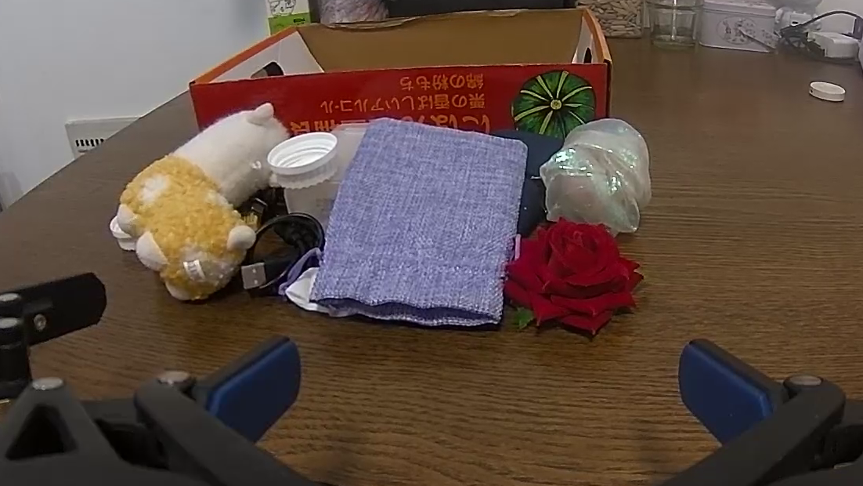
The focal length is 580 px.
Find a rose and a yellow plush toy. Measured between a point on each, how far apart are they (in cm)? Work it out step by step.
Rose: at (570, 273), depth ≈ 25.0 cm
Yellow plush toy: at (178, 217), depth ≈ 26.9 cm
Gap in the image plane ≈ 19.6 cm
Depth gap = 26.9 - 25.0 = 1.9 cm
Distance = √(gap in the image plane² + depth gap²) = √(19.6² + 1.9²) = 19.7 cm
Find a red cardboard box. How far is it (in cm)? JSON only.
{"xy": [488, 71], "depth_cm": 39.4}
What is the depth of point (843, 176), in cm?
37.6
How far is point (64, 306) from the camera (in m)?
0.15
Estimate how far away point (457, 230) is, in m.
0.29
